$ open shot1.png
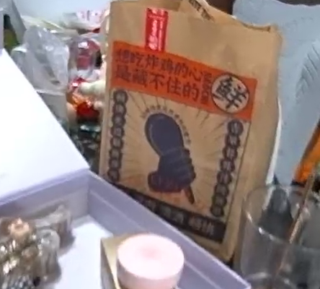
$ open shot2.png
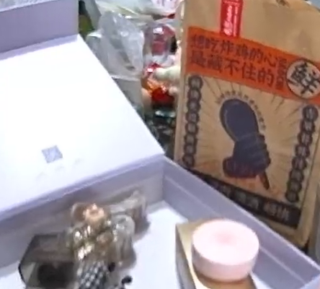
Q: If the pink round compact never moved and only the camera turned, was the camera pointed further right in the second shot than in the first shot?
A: No
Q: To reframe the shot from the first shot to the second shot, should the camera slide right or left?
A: Left
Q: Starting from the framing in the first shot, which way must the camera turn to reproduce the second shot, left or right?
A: Left
